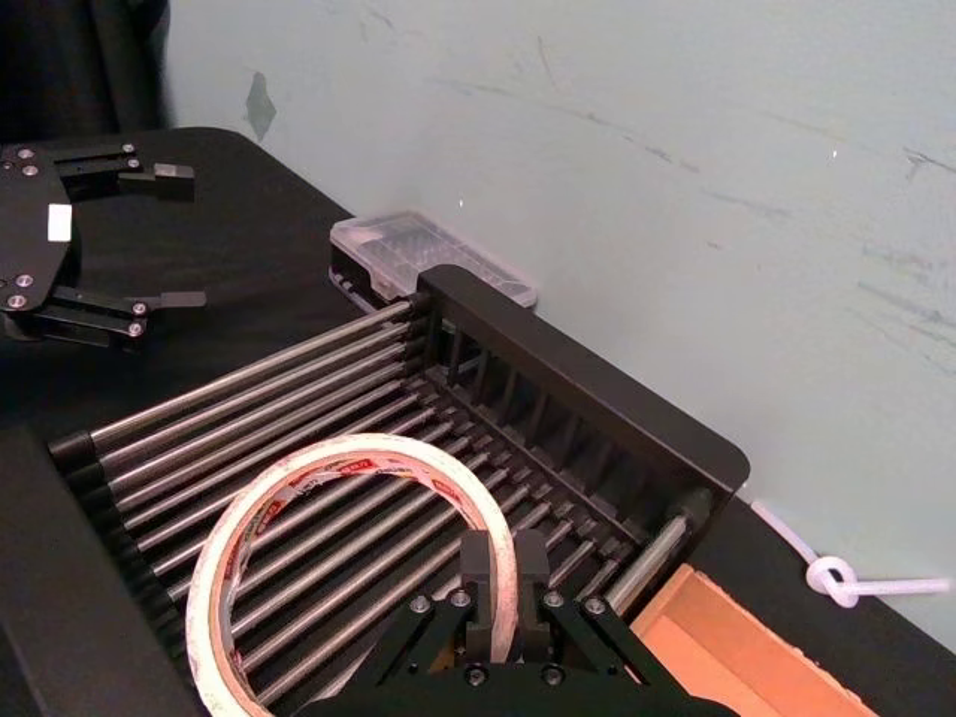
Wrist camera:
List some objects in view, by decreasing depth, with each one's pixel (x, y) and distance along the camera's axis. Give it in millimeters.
- clear plastic case: [396, 248]; 456 mm
- orange cardboard box: [717, 650]; 288 mm
- black metal dish rack: [100, 547]; 197 mm

